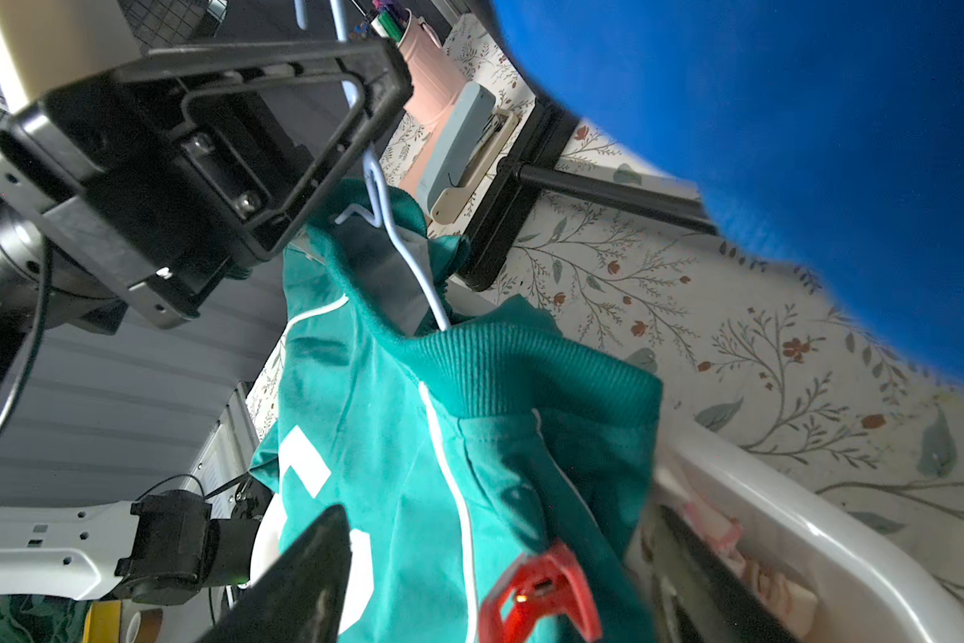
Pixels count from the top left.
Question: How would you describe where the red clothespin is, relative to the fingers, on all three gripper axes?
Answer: 1.1 cm to the right, then 3.5 cm down, then 0.9 cm forward

